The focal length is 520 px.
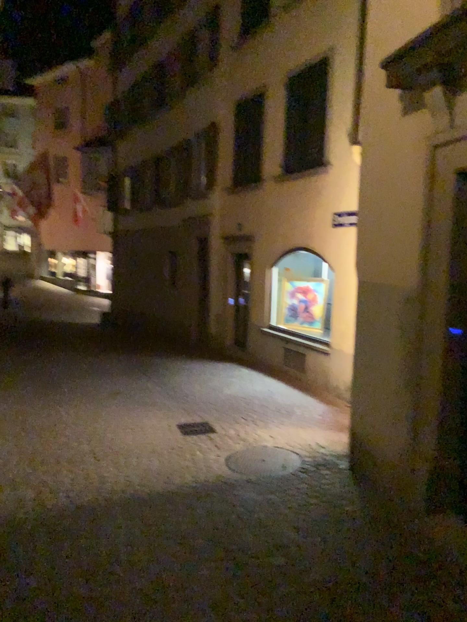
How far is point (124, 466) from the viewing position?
450cm

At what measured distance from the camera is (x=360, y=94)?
4.50m

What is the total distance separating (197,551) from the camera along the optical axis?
313cm

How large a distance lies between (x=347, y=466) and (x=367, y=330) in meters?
1.24

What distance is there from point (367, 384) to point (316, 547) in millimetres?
1486

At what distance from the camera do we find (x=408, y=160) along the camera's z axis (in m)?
3.72

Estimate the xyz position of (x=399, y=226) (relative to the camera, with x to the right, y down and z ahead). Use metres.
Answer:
(1.24, -0.58, 3.84)

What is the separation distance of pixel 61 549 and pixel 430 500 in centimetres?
242

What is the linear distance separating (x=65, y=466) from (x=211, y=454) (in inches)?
51.4

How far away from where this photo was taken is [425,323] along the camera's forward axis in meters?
3.52

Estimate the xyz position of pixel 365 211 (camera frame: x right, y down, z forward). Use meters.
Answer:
(1.11, -0.78, 4.35)

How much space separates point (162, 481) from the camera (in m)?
4.22

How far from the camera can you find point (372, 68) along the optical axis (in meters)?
4.27

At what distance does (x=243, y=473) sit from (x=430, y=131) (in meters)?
3.04

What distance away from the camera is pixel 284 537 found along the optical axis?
334 centimetres

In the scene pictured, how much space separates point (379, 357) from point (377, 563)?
5.14 feet

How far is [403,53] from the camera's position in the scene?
3.38 meters

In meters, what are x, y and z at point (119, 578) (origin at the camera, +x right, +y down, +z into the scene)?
(-0.62, 1.50, 2.83)
